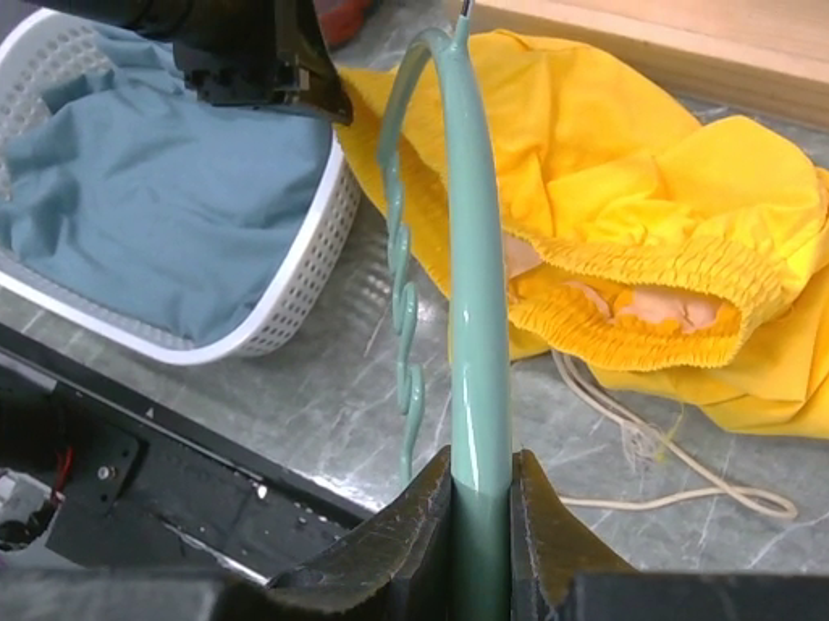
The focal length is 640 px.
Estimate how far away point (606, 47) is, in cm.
47.6
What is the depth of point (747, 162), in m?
0.405
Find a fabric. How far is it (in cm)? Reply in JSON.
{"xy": [687, 257], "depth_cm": 36.9}
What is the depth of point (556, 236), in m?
0.418
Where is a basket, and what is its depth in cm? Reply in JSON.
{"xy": [49, 49], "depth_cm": 54.9}
